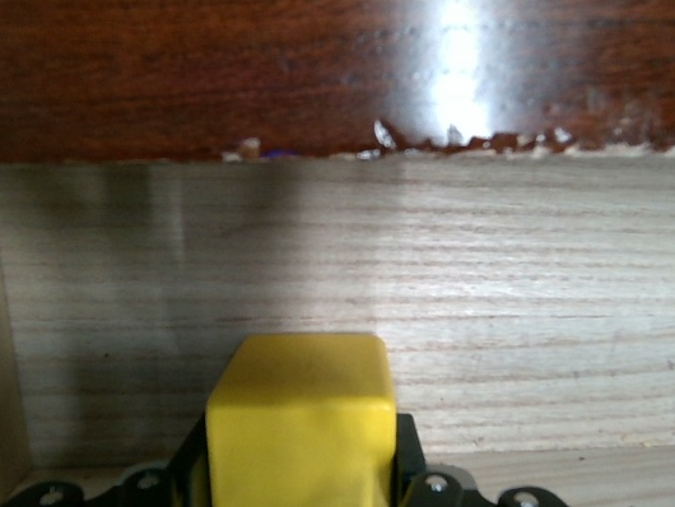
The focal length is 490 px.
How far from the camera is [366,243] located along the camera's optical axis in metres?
0.172

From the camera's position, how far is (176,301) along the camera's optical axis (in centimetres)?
17.2

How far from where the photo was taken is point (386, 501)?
134 mm

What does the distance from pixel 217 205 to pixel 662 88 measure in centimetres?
13.0

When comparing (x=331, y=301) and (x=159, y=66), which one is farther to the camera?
(x=331, y=301)

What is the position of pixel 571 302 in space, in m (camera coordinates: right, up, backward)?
(0.086, -0.018, -0.180)

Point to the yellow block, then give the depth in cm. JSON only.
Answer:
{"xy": [301, 442], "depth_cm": 13.1}

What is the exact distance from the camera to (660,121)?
75 millimetres

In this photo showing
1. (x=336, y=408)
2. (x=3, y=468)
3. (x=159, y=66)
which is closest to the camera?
(x=159, y=66)

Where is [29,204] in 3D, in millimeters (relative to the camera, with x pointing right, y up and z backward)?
(-102, 16, -163)

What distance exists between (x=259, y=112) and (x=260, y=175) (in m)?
0.095

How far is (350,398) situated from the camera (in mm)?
132

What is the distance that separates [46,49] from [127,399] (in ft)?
0.458

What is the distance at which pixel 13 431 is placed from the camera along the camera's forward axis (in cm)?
16.8

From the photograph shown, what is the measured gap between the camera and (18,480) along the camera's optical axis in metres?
0.171

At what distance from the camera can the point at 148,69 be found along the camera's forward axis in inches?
2.78

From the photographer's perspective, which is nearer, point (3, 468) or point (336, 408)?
point (336, 408)
